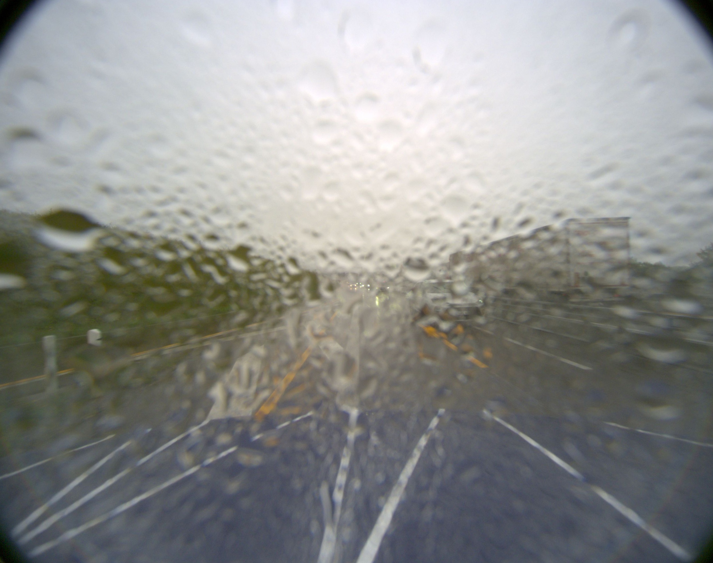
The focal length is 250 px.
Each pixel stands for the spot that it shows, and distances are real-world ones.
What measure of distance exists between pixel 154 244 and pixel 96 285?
8832 millimetres

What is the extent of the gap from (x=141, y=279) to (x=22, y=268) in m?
4.76

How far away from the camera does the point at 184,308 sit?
1672 cm

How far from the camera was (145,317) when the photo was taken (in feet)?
40.4

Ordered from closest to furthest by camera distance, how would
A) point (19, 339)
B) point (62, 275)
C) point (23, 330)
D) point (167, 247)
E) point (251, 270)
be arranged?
point (19, 339)
point (23, 330)
point (62, 275)
point (167, 247)
point (251, 270)

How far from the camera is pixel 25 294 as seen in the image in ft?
37.3

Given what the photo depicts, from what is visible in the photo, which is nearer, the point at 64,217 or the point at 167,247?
the point at 64,217

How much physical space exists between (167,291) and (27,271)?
236 inches

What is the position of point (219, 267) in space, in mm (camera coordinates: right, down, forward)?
(-14743, -1780, 26762)

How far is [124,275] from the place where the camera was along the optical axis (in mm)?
15890

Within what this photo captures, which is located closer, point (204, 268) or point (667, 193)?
point (667, 193)

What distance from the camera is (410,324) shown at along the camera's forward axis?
962 cm

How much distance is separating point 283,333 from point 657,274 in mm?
13608

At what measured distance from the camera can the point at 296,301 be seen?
27.3 metres

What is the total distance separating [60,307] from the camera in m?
11.8

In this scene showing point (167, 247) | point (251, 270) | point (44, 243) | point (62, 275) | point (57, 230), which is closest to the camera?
point (62, 275)

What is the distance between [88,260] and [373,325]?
1851 cm

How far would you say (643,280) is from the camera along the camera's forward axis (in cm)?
901

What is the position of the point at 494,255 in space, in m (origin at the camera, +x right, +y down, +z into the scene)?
(8.94, -1.90, 16.44)

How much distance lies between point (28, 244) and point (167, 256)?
792 cm

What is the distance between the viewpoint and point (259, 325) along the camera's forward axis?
1070 cm

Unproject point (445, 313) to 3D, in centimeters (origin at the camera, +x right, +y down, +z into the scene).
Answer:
(324, 108, 929)

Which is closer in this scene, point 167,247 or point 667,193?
point 667,193
